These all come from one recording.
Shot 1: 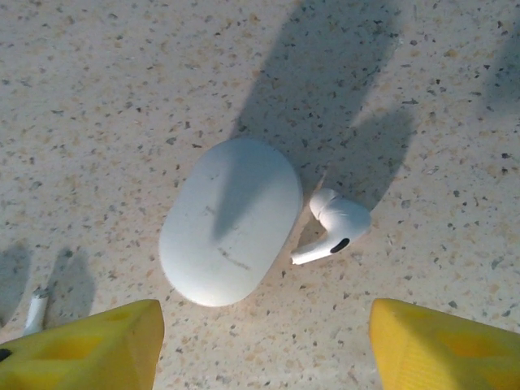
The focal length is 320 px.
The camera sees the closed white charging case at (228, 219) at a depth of 10 centimeters.
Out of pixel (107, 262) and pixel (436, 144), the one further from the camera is pixel (107, 262).
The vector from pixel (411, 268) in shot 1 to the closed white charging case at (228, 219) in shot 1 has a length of 7 centimeters.
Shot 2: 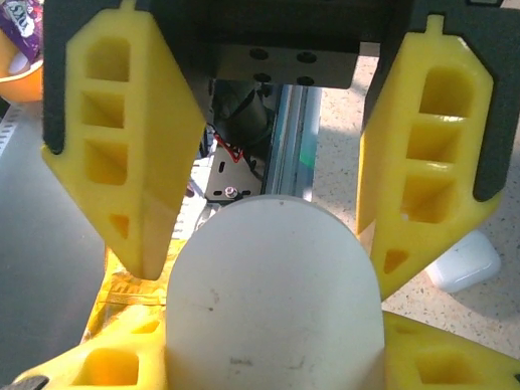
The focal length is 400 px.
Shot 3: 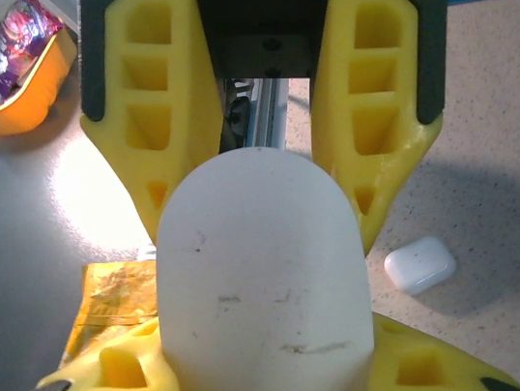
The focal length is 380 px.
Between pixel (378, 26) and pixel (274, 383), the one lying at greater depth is pixel (378, 26).
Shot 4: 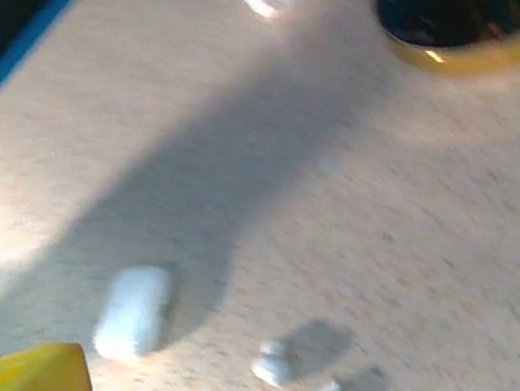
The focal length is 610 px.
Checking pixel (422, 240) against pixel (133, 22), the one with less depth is pixel (422, 240).
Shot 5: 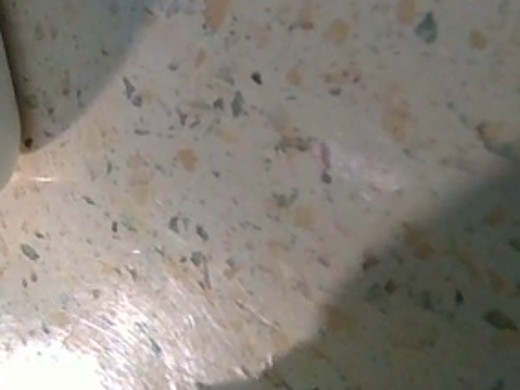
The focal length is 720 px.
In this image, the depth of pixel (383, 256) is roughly 8 centimeters.
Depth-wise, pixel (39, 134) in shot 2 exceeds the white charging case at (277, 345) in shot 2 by 57 centimeters.
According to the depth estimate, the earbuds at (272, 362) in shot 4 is 34 centimeters from the camera.
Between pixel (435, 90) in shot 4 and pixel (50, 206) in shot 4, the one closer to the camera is pixel (435, 90) in shot 4.
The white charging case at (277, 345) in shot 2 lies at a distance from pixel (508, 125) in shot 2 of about 6 centimeters.
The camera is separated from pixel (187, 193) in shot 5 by 9 centimeters.
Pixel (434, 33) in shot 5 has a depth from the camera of 7 centimeters.
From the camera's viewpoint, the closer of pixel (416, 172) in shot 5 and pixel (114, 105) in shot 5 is pixel (416, 172) in shot 5.
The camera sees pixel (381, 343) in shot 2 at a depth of 7 centimeters.
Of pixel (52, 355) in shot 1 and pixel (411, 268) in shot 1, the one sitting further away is pixel (411, 268) in shot 1.
